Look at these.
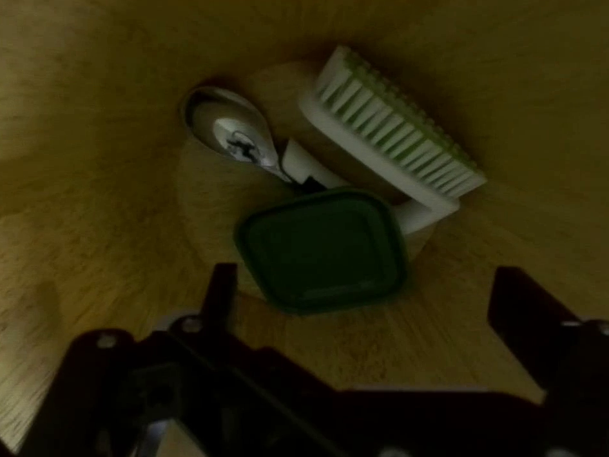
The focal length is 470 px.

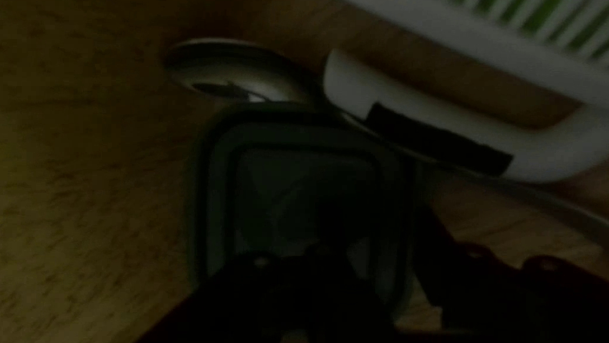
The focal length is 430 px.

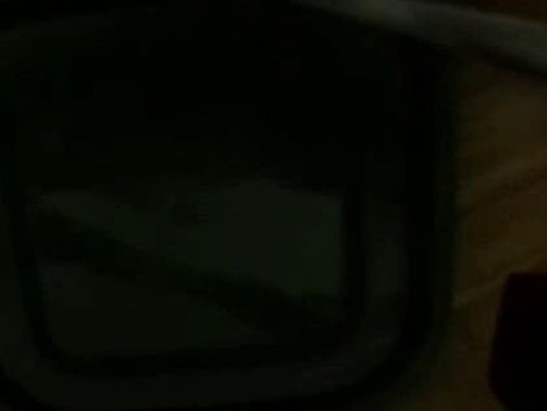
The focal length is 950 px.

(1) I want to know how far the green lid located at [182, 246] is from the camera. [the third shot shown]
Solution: About 17.3 cm
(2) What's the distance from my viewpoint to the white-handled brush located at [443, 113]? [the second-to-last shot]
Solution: About 14.8 cm
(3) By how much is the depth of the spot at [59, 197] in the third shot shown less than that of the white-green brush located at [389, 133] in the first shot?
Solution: 5.9 cm
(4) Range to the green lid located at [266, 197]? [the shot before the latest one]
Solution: About 16.5 cm
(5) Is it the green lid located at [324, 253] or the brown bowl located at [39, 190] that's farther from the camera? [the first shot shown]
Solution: The green lid
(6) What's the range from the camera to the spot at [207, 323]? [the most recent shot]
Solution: About 17.9 cm
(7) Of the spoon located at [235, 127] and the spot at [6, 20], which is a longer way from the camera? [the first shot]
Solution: The spoon located at [235, 127]
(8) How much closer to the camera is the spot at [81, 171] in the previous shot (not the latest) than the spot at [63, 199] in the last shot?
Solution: 2.8 cm
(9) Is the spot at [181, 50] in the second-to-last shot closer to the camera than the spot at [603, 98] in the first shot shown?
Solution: Yes
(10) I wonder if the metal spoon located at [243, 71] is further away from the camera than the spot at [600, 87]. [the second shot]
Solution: Yes
